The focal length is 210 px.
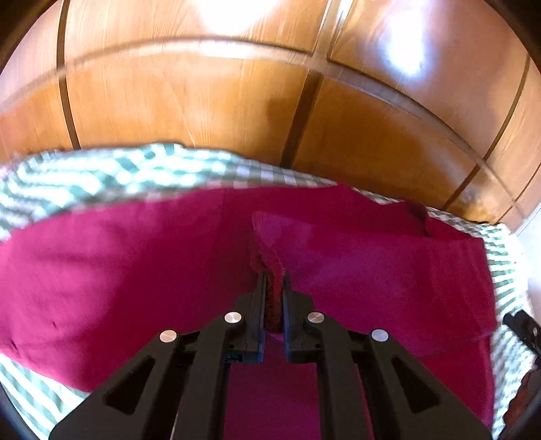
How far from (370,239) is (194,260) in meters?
0.135

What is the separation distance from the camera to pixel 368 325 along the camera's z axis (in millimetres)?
120

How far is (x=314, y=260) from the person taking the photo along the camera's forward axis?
0.139 m

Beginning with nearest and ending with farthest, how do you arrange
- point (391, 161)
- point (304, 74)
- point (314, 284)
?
point (314, 284)
point (304, 74)
point (391, 161)

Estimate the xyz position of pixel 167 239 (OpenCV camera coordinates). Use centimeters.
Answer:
(-7.4, 1.0, 13.7)

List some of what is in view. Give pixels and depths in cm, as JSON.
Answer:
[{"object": "magenta garment", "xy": [135, 271], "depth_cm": 11.5}, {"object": "green-checked cloth", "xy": [101, 176], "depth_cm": 17.1}]

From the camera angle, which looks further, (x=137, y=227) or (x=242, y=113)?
(x=242, y=113)

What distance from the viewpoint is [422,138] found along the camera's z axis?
21.7 centimetres

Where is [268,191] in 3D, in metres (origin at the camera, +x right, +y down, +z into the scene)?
(-0.001, -0.031, 0.187)

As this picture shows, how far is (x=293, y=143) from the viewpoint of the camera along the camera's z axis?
0.246 metres

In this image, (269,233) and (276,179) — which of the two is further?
(276,179)

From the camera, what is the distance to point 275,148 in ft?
0.829

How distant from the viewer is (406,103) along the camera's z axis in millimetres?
185

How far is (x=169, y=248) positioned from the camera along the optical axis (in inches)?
5.23

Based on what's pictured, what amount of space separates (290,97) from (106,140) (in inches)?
10.67

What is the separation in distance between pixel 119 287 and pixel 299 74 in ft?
0.827

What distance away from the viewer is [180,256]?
13.1 centimetres

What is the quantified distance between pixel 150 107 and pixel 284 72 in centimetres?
16.6
